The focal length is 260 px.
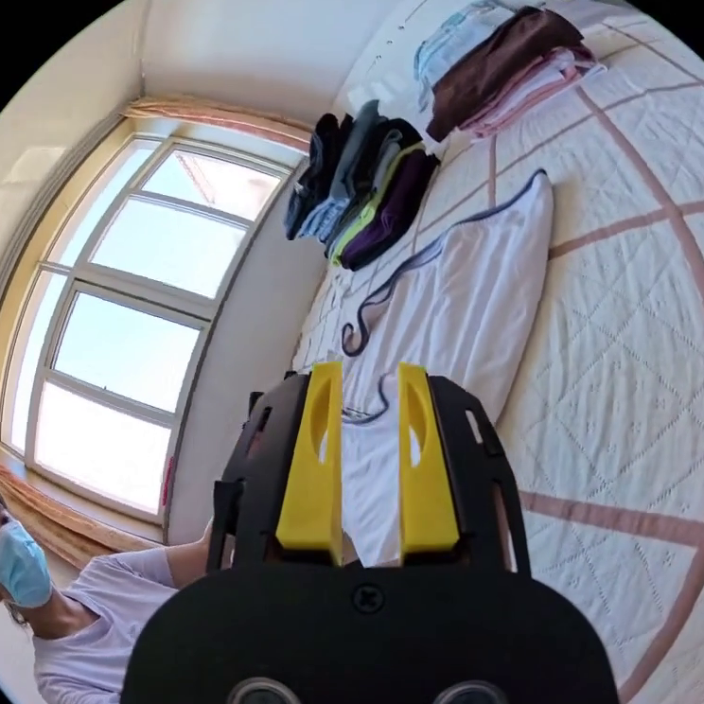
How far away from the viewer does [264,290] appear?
4.973 feet

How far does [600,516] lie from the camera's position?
0.080 metres

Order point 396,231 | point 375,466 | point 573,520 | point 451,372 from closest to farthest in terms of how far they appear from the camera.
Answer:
point 573,520 < point 451,372 < point 375,466 < point 396,231

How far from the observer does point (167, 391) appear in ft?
4.764

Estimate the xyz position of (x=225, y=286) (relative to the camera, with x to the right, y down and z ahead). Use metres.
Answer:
(-0.758, -0.414, 1.506)

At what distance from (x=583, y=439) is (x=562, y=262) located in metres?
0.138

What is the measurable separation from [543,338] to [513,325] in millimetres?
28

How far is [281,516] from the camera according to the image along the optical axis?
0.191 ft

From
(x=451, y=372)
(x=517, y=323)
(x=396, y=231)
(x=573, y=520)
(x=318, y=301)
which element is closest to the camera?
(x=573, y=520)

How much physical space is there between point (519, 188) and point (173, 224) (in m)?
2.121

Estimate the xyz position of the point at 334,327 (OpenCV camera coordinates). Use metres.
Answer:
(-0.051, -0.071, 0.777)

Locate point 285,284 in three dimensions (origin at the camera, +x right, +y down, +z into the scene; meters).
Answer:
(-0.397, -0.409, 1.556)

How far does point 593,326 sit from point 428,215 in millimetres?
408

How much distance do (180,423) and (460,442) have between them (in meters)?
1.611

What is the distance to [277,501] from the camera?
0.202 feet

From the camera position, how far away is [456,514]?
0.056 m

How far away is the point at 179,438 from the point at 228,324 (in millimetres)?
697

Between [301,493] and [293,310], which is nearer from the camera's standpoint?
[301,493]

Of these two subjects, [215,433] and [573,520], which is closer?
[573,520]

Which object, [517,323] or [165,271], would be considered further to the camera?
[165,271]

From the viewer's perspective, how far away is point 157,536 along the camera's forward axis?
1.100 meters

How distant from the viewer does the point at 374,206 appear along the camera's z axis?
0.536 metres

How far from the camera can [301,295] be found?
5.157 ft
